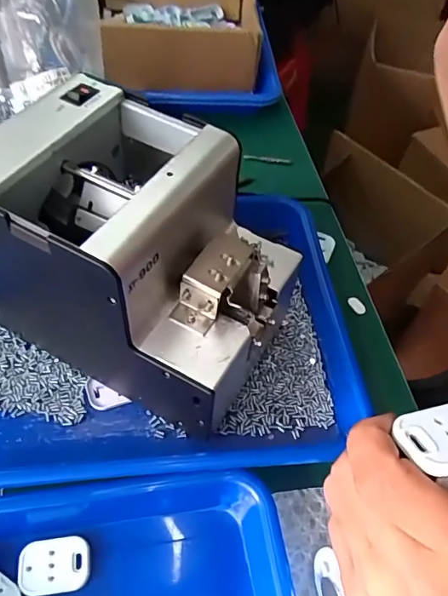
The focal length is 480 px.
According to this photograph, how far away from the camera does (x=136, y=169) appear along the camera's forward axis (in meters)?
0.345

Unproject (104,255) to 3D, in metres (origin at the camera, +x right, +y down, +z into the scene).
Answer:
(-0.056, -0.019, 0.225)

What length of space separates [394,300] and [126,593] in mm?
845

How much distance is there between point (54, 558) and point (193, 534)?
0.280 feet

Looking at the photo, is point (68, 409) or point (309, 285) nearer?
point (68, 409)

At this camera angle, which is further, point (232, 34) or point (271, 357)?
point (232, 34)

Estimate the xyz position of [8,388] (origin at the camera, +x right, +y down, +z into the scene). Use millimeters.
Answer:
(-153, 65, 331)

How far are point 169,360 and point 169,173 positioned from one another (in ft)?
0.335

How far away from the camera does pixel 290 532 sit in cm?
28.6

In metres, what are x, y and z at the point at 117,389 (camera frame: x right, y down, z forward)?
(-0.075, 0.065, 0.333)

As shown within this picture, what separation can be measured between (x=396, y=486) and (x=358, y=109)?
5.420ft

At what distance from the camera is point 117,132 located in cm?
31.9

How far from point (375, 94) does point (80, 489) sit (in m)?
1.638

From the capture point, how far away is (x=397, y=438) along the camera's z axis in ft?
0.613

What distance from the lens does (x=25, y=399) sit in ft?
1.073

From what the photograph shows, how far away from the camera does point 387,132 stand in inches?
64.67

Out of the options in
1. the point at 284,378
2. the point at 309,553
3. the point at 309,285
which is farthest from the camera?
the point at 309,285

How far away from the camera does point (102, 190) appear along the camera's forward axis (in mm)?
285

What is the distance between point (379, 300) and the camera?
3.025 ft

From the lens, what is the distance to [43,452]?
30.4cm

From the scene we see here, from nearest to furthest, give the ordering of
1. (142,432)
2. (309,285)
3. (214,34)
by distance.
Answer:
(142,432) → (309,285) → (214,34)

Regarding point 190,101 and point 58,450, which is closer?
point 58,450

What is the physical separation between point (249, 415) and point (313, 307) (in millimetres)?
115
